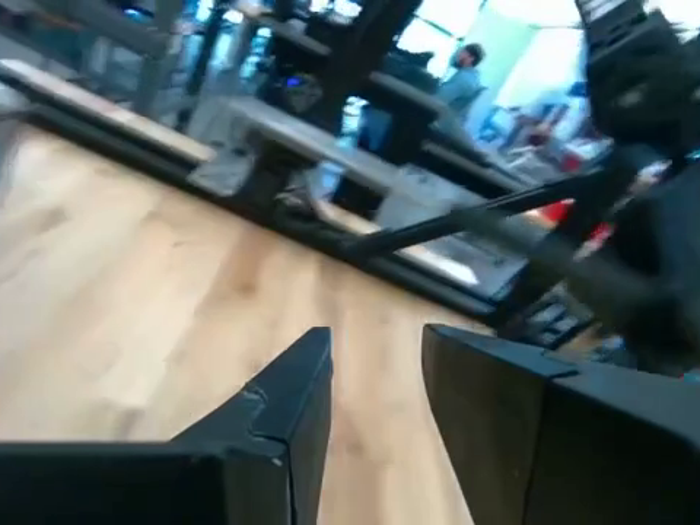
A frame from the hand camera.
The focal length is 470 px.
The distance of the surface at (239, 344) from the surface at (292, 401) is about 0.33m.
Seen from the camera, the surface at (22, 143) lies further off than the surface at (239, 344) by about 0.10m.
The distance of the surface at (114, 285) from the surface at (400, 92) is about 0.83m.
The distance between the lens and the surface at (292, 401) is 0.07m.
Judging by eye, the surface at (114, 285) is 0.37m from the camera.
